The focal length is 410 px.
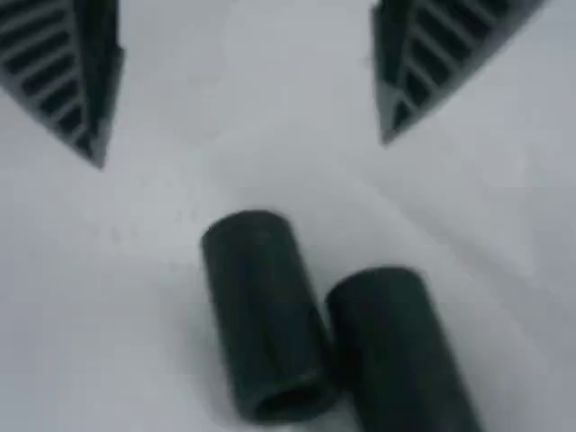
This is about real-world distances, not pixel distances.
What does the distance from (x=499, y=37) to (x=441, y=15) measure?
1.0 centimetres

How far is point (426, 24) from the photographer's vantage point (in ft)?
0.240

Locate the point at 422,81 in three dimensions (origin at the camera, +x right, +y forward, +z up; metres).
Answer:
(0.028, 0.081, 0.025)

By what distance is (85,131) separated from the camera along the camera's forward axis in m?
0.093

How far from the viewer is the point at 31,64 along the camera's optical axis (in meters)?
0.076

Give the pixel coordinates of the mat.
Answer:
(136, 271)

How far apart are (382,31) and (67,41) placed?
61mm

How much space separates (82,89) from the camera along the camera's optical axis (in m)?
0.084

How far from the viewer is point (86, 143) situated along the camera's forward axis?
96mm

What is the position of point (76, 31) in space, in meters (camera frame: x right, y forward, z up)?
(-0.038, 0.075, 0.033)

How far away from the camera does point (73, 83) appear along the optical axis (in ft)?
0.277

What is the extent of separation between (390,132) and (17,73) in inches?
3.02

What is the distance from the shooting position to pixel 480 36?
0.230 feet

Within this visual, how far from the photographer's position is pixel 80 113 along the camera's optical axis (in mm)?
90
